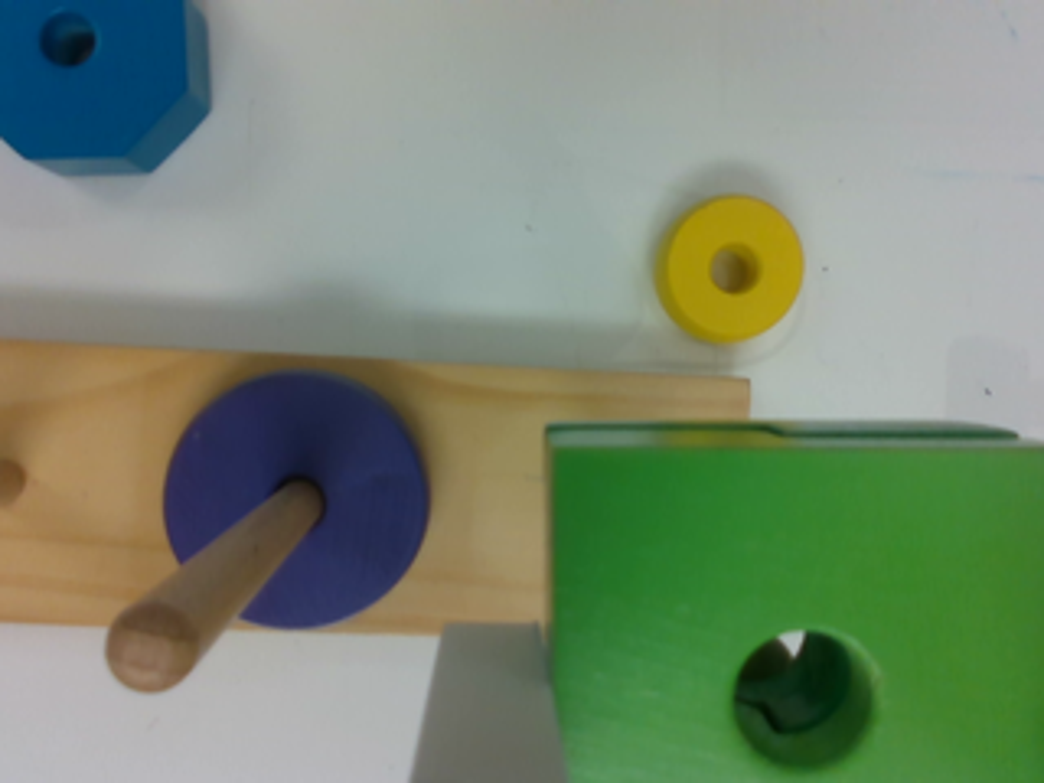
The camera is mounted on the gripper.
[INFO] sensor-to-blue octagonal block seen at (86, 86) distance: 29.7 centimetres
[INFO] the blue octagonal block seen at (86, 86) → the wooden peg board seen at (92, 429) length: 10.2 centimetres
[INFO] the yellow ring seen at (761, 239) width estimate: 4.4 centimetres
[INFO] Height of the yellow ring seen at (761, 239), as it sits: 1.9 centimetres
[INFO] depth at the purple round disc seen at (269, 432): 29.0 centimetres
